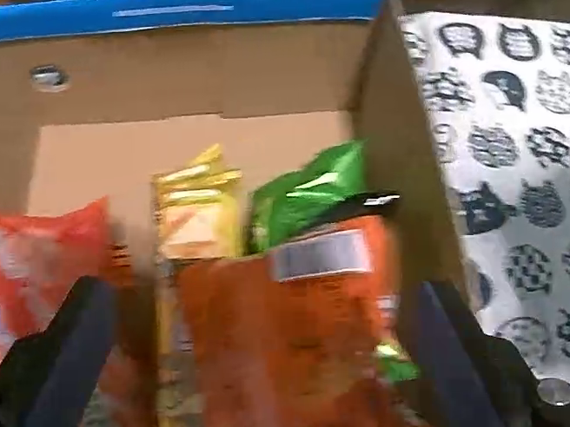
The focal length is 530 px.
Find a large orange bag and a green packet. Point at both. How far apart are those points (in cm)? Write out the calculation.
Large orange bag: pixel (309, 367), depth: about 15.2 cm
Green packet: pixel (309, 202), depth: about 25.4 cm
Difference across the image: about 4.1 cm
Depth difference = 25.4 - 15.2 = 10.2 cm
Total distance = sqrt(difference across the image^2 + depth difference^2) = sqrt(4.1^2 + 10.2^2) = 11.0 cm
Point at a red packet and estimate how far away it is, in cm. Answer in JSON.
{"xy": [5, 280], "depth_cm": 17.8}
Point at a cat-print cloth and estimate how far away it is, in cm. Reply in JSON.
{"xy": [553, 220], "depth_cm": 30.8}
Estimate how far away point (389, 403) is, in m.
0.16
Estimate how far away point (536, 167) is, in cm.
32.6
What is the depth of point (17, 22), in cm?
26.3
